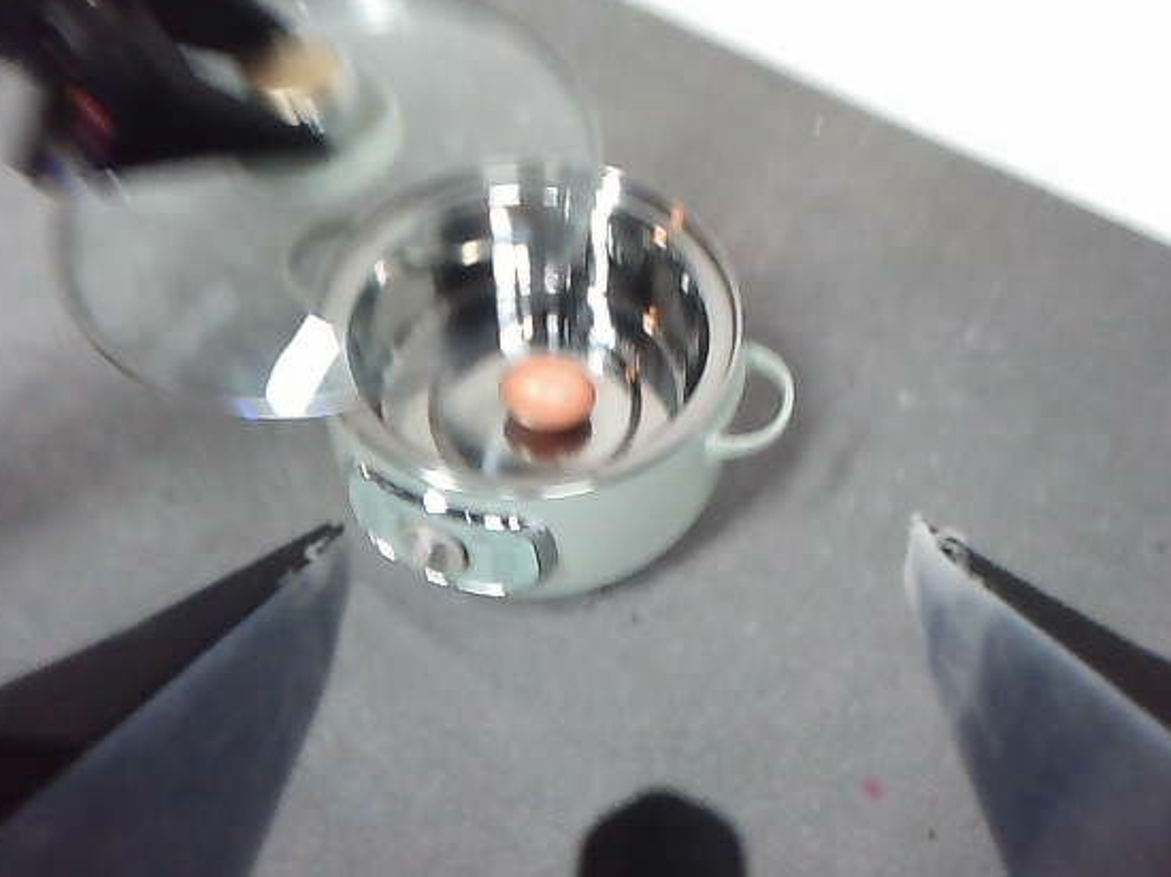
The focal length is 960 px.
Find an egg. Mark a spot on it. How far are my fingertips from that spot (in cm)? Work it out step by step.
Where the fingertips would meet: at (648, 548), depth ≈ 13.4 cm
Egg: at (543, 388), depth ≈ 55.9 cm
Forward = object depth − fingertip depth = 55.9 − 13.4 = 42.5 cm
Right of the fingertips ≈ -6.1 cm
Down from the fingertips ≈ -1.1 cm
Straight-line distance = √(forward² + right² + down²) = √(42.5² + (-6.1)² + (-1.1)²) = 42.9 cm
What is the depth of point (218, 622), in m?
0.095
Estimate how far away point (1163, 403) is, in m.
0.692
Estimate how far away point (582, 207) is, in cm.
57.4
